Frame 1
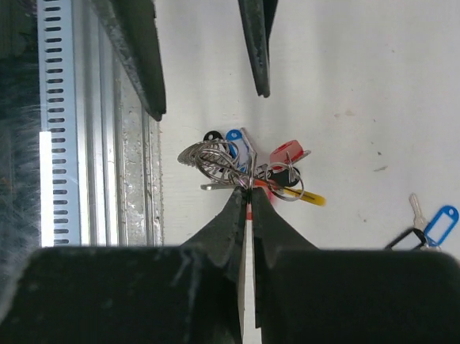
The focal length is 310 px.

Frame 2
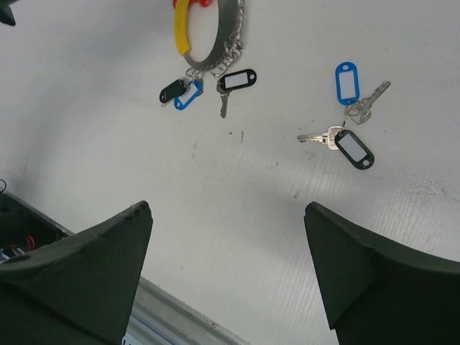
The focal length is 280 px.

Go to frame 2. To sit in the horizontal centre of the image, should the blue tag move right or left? left
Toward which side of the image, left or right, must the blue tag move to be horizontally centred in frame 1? left
